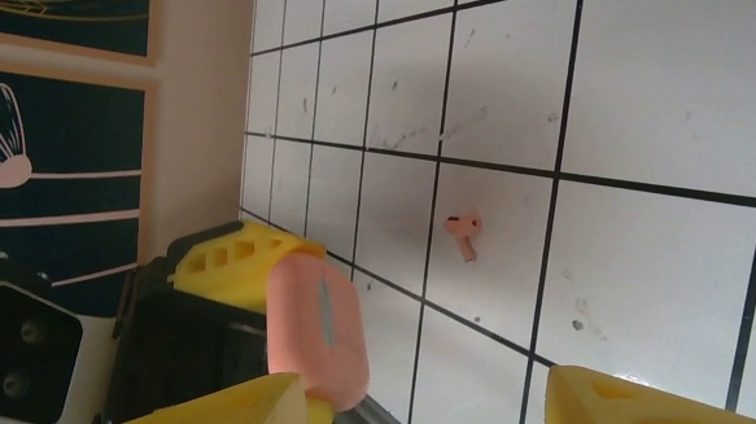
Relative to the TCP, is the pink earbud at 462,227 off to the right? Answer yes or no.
Yes
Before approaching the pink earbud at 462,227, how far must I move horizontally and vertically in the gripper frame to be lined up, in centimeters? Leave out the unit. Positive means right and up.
(2.8, -8.0)
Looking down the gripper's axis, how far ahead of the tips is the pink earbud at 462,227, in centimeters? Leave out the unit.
20.9
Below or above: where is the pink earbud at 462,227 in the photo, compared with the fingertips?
Above
